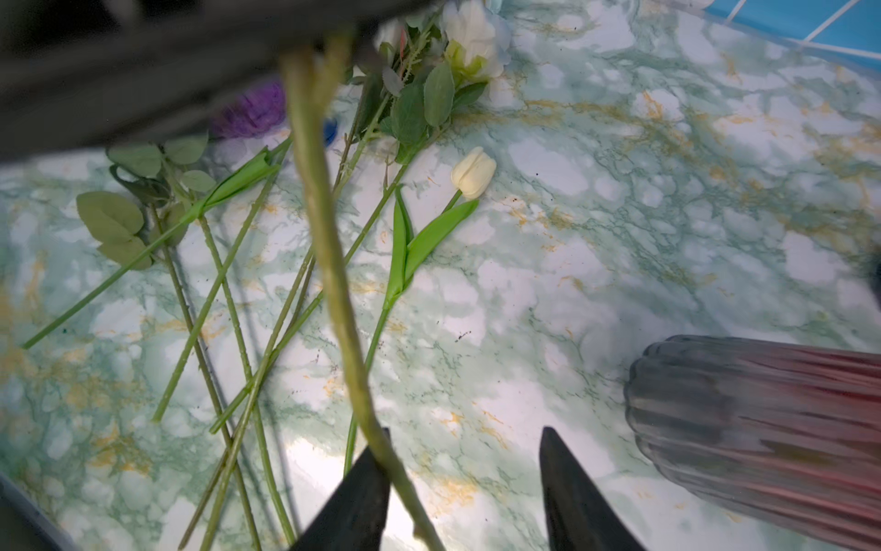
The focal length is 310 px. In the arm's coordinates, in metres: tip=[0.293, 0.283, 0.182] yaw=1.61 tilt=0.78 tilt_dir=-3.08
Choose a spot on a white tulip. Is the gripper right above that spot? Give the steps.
White tulip: pixel (472, 173)
Spot straight below the gripper: (462, 404)
Offset right in the picture ≈ 0.008 m
Offset up in the picture ≈ 0.189 m
Picture right, in the arm's axes = (cos(yaw), sin(yaw)) = (cos(1.61), sin(1.61)) = (-0.039, 0.999)
Picture up, in the arm's axes = (-sin(yaw), cos(yaw)) = (-0.999, -0.039)
Move = offset right · picture right + offset up · picture up = 0.008 · (-0.039, 0.999) + 0.189 · (-0.999, -0.039) = (-0.189, 0.001) m
Target = tip + move = (0.293, 0.283) + (-0.189, 0.001) = (0.104, 0.284) m
Distance to move = √((-0.189)² + 0.001²) = 0.189 m
Lined up (within 0.02 m)? 0.189 ≥ 0.02, so no
